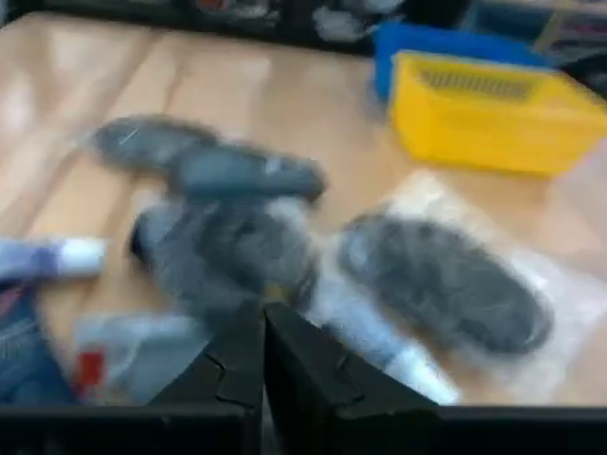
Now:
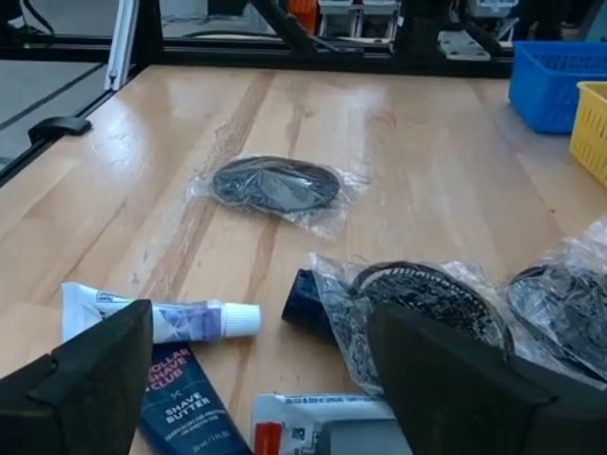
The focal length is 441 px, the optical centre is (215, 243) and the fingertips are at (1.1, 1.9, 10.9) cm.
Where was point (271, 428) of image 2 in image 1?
[95, 356]
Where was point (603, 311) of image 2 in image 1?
[405, 247]
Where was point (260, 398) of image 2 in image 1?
[89, 326]
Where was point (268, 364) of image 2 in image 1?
[110, 301]
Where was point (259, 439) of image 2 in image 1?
[84, 366]
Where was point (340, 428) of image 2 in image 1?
[155, 347]
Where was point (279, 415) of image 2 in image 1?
[104, 342]
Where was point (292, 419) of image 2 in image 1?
[117, 344]
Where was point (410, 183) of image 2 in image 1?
[276, 144]
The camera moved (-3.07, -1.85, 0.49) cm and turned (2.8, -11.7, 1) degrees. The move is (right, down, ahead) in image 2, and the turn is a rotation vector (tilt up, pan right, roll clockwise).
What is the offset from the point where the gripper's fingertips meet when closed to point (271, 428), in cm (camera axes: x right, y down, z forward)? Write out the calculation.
Same point in image 1: (95, 356)
Lens distortion: small
Without the rotation = (95, 356) rotated by (-2.8, 11.7, -1) degrees = (189, 376)
Disparity in x = 189 - 271 = -82 px
Pixels from centre = 189 - 215 = -26 px
Depth = (focal length · move right - pixels from centre · move ahead) / disparity = (441 · (-3.07) - (-26) · 0.49) / (-82) = (-1353.87 - (-12.74)) / (-82) = -1341.13 / (-82) = 16.4 cm
Right of the camera = (x - centre x) · depth / focal length = (271 - 215) · 16.4 / 441 = 2.1 cm
Down from the camera = (y - centre y) · depth / focal length = (428 - 243) · 16.4 / 441 = 6.9 cm
From the fingertips = (right, down, depth) - fingertips = (2.1, 6.9, 16.4) - (1.1, 1.9, 10.9) = (1.0, 5.0, 5.5) cm
Between the fingers? no
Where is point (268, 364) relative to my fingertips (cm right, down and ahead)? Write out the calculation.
Same point in image 1: (110, 301)
Lens distortion: small
Without the rotation = (110, 301) rotated by (-2.8, 11.7, -1) degrees = (203, 322)
Disparity in x = 203 - 268 = -65 px
Pixels from centre = 203 - 215 = -12 px
Depth = (focal length · move right - pixels from centre · move ahead) / disparity = (441 · (-3.07) - (-12) · 0.49) / (-65) = (-1353.87 - (-5.88)) / (-65) = -1347.99 / (-65) = 20.7 cm
Right of the camera = (x - centre x) · depth / focal length = (268 - 215) · 20.7 / 441 = 2.5 cm
Down from the camera = (y - centre y) · depth / focal length = (364 - 243) · 20.7 / 441 = 5.7 cm
From the fingertips = (right, down, depth) - fingertips = (2.5, 5.7, 20.7) - (1.1, 1.9, 10.9) = (1.4, 3.8, 9.8) cm
Between the fingers? no
